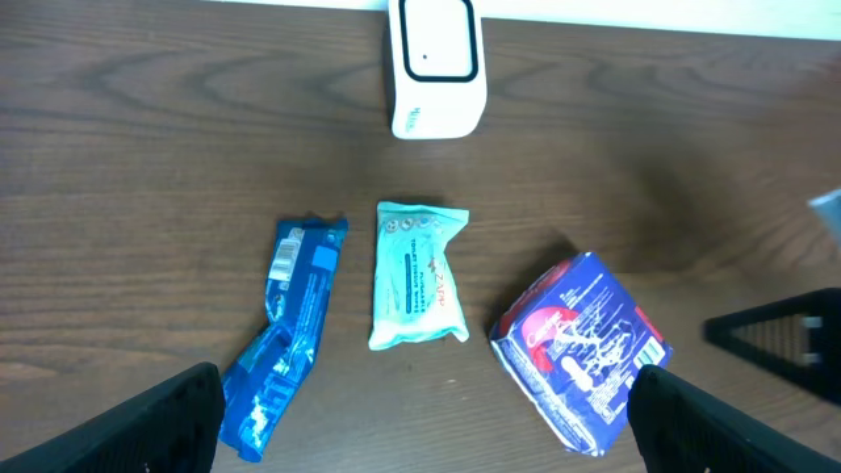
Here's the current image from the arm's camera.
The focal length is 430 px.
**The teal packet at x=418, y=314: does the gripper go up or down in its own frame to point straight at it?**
down

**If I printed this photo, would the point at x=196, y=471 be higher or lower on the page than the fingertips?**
lower

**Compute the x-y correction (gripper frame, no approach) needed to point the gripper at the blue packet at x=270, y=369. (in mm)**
112 mm left / 150 mm down

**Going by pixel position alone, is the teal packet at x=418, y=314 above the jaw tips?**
yes

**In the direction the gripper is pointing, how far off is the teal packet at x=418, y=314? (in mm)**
209 mm

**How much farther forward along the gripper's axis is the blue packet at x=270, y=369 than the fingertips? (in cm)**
16.4 cm

